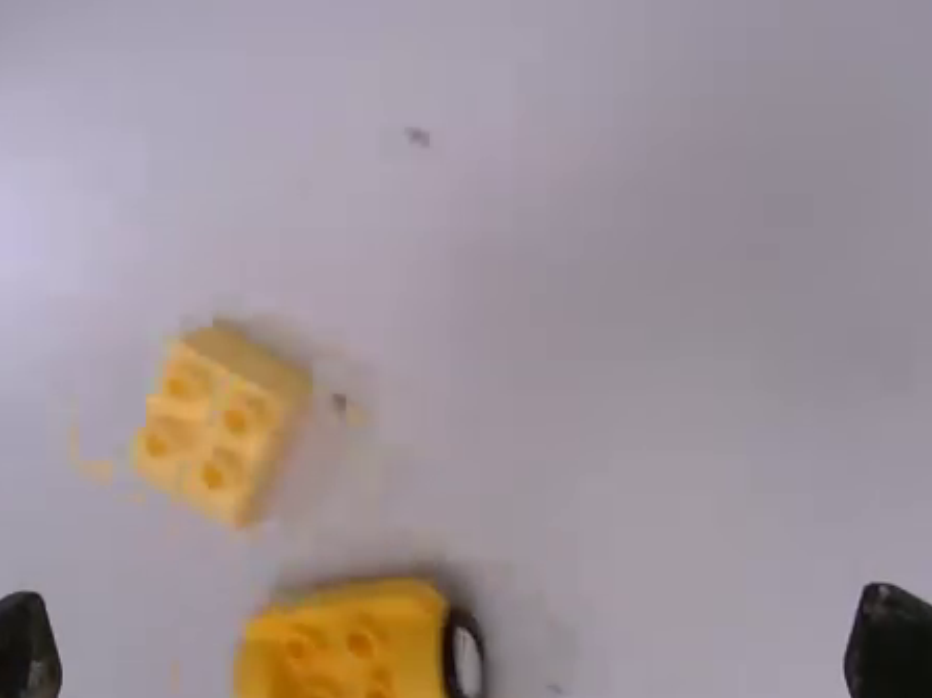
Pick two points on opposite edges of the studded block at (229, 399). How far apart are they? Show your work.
Real span ~ 4.2 cm
Edge pixels: (182, 495), (259, 340)
Apparent span = sqrt((259 - 182)**2 + (495 - 340)**2) = 173 px
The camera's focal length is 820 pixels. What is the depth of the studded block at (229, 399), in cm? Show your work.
Depth = focal length * real span / apparent span = 820 * 4.2 / 173 = 19.9 cm
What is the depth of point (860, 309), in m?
0.17
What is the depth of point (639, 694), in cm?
20.7
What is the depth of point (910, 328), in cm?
17.1
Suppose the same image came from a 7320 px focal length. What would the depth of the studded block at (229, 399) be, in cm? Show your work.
Depth = focal length * real span / apparent span = 7320 * 4.2 / 173 = 177.7 cm
